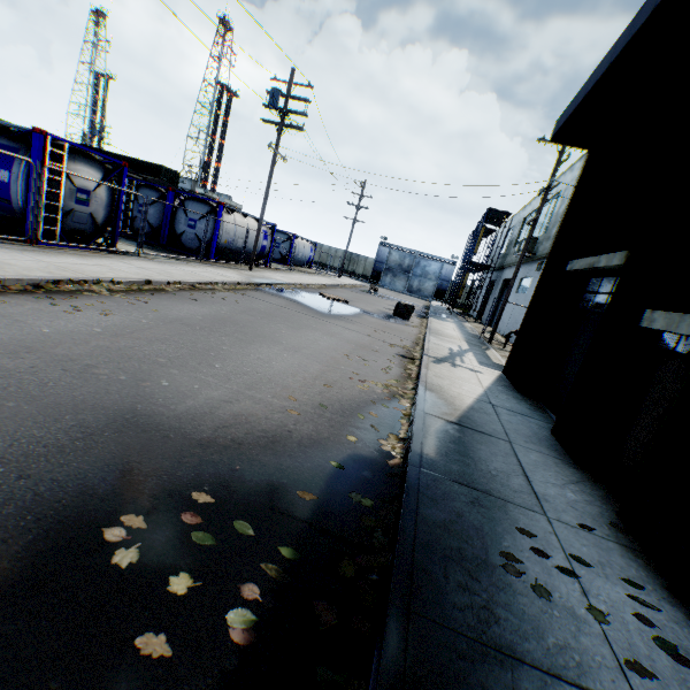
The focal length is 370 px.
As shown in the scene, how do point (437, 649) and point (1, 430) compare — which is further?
point (1, 430)

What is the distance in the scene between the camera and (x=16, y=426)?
125 inches

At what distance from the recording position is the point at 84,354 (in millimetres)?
4891

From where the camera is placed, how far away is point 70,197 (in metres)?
10.9

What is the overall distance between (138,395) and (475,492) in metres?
3.91

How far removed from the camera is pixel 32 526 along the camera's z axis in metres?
2.31

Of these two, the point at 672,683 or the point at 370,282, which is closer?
the point at 672,683

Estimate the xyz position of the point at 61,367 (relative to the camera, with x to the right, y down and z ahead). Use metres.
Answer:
(-3.39, 0.27, 4.39)

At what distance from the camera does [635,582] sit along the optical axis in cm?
312

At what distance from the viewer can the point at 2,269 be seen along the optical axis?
22.9 ft

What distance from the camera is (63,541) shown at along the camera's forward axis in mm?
2276

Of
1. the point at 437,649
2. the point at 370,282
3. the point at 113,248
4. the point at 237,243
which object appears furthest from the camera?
the point at 370,282

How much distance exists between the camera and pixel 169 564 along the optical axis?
2.33 m

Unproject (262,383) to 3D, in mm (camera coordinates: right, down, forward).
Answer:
(-1259, 593, 5646)

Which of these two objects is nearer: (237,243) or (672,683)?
(672,683)

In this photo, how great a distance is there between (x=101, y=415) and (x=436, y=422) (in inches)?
168

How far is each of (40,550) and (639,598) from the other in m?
4.31

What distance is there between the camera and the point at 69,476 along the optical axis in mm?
2791

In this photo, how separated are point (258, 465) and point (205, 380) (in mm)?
2057

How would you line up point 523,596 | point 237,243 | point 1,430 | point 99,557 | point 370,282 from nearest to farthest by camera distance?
1. point 99,557
2. point 523,596
3. point 1,430
4. point 237,243
5. point 370,282

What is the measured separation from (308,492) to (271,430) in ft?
3.67

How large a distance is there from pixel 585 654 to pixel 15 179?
47.8ft

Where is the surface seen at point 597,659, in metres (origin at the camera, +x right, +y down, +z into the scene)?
(1.57, 1.96, 2.29)
